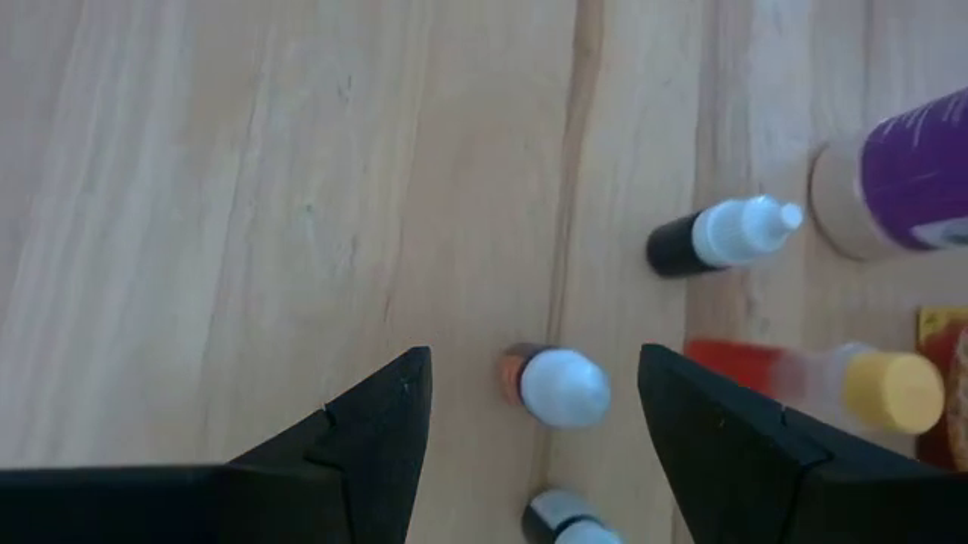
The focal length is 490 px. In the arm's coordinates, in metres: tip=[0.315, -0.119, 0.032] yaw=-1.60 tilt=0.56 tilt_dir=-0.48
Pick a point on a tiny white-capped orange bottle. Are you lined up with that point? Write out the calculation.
Tiny white-capped orange bottle: at (560, 387)
Going straight down, the gripper lands at: (510, 360)
Error right in the image ≈ 0.005 m
Error up in the image ≈ -0.006 m
Image right, in the arm's axes = (cos(yaw), sin(yaw)) = (cos(-1.60), sin(-1.60)) = (-0.029, -1.000)
Image up, in the arm's axes = (-sin(yaw), cos(yaw)) = (1.000, -0.029)
Move = error right · image right + error up · image up = 0.005 · (-0.029, -1.000) + (-0.006) · (1.000, -0.029) = (-0.006, -0.005) m
New position = tip + move = (0.315, -0.119) + (-0.006, -0.005) = (0.309, -0.124) m
Length of the move = √((-0.006)² + (-0.005)²) = 0.008 m
Lined up (within 0.02 m)? 0.008 < 0.02, so yes
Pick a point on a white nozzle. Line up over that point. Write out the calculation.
White nozzle: at (723, 239)
Going straight down, the gripper lands at: (510, 360)
Error right in the image ≈ 0.053 m
Error up in the image ≈ 0.031 m
Image right, in the arm's axes = (cos(yaw), sin(yaw)) = (cos(-1.60), sin(-1.60)) = (-0.029, -1.000)
Image up, in the arm's axes = (-sin(yaw), cos(yaw)) = (1.000, -0.029)
Move = error right · image right + error up · image up = 0.053 · (-0.029, -1.000) + 0.031 · (1.000, -0.029) = (0.029, -0.054) m
New position = tip + move = (0.315, -0.119) + (0.029, -0.054) = (0.344, -0.173) m
Length of the move = √(0.029² + (-0.054)²) = 0.061 m
Already lined up (within 0.02 m)? 0.061 ≥ 0.02, so no
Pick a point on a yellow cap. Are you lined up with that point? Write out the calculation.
Yellow cap: at (847, 383)
Going straight down, the gripper lands at: (510, 360)
Error right in the image ≈ 0.062 m
Error up in the image ≈ -0.005 m
Image right, in the arm's axes = (cos(yaw), sin(yaw)) = (cos(-1.60), sin(-1.60)) = (-0.029, -1.000)
Image up, in the arm's axes = (-sin(yaw), cos(yaw)) = (1.000, -0.029)
Move = error right · image right + error up · image up = 0.062 · (-0.029, -1.000) + (-0.005) · (1.000, -0.029) = (-0.007, -0.062) m
New position = tip + move = (0.315, -0.119) + (-0.007, -0.062) = (0.308, -0.181) m
Length of the move = √((-0.007)² + (-0.062)²) = 0.062 m
Lined up (within 0.02 m)? 0.062 ≥ 0.02, so no
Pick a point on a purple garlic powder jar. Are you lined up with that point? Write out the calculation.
Purple garlic powder jar: at (893, 191)
Going straight down, the gripper lands at: (510, 360)
Error right in the image ≈ 0.117 m
Error up in the image ≈ 0.049 m
Image right, in the arm's axes = (cos(yaw), sin(yaw)) = (cos(-1.60), sin(-1.60)) = (-0.029, -1.000)
Image up, in the arm's axes = (-sin(yaw), cos(yaw)) = (1.000, -0.029)
Move = error right · image right + error up · image up = 0.117 · (-0.029, -1.000) + 0.049 · (1.000, -0.029) = (0.046, -0.118) m
New position = tip + move = (0.315, -0.119) + (0.046, -0.118) = (0.361, -0.237) m
Length of the move = √(0.046² + (-0.118)²) = 0.127 m
Lined up (within 0.02 m)? 0.127 ≥ 0.02, so no
